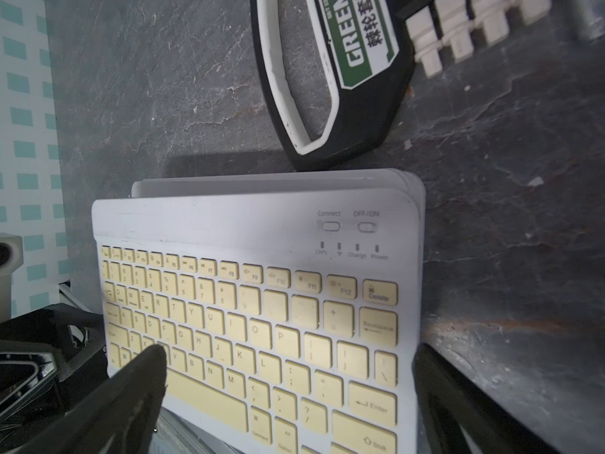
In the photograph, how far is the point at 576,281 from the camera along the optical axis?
0.357 ft

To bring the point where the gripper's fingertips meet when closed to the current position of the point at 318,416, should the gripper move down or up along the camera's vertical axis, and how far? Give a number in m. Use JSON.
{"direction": "down", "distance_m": 0.036}

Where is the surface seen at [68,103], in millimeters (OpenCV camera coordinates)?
(-405, -199, 411)

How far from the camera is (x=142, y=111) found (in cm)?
27.8

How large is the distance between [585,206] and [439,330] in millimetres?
77

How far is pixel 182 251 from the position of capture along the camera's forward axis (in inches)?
6.09

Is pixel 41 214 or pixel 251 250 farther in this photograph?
pixel 41 214

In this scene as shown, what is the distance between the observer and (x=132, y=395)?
0.250ft

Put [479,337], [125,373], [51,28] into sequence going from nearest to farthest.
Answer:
[125,373]
[479,337]
[51,28]

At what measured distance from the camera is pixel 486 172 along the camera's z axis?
4.72 inches

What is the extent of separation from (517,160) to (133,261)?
9.11 inches

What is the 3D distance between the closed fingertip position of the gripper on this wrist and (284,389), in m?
0.045

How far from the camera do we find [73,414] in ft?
0.205

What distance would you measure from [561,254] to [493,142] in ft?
0.167

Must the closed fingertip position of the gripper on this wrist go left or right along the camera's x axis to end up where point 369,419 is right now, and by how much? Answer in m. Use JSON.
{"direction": "right", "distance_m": 0.033}

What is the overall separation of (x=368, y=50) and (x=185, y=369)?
206 millimetres

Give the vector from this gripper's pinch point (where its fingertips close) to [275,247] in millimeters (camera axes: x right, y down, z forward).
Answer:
(-9, -39, 28)

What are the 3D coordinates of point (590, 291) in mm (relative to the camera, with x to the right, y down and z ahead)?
(113, 23, 107)

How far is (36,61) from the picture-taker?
489 millimetres

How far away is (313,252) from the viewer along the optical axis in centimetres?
11.5

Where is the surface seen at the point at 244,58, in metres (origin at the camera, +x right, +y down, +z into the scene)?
(-0.045, -0.120, 0.189)

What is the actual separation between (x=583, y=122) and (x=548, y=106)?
12 mm

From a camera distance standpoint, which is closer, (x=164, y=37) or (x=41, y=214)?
(x=164, y=37)

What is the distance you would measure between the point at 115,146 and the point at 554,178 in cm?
42.2

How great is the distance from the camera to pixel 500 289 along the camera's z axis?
12.1 centimetres

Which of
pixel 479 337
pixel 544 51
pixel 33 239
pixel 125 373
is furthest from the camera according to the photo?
pixel 33 239

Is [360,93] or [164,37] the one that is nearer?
[360,93]
